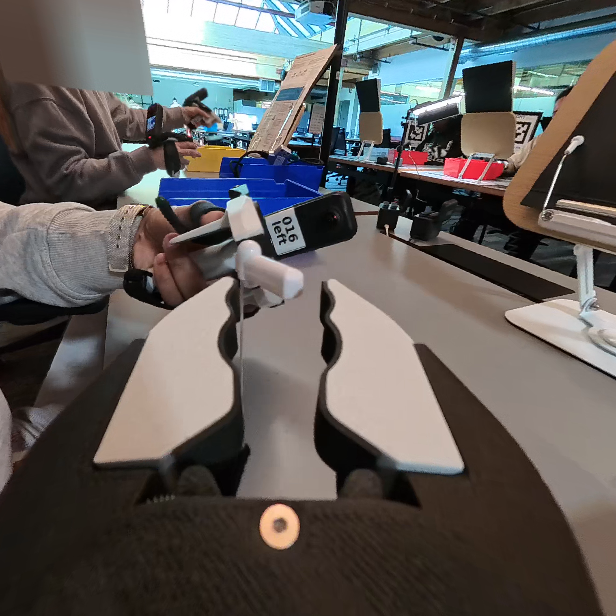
**i need the depth for the surface at (580, 437)
Answer in mm. Number only.**
289

**Tell me how far into the scene the surface at (352, 259) sits, measured from the camera. Answer in mm. Number only.**
616

**Please tell me the depth of the surface at (197, 288) as seen from the camera. Answer in mm. Number only.**
244

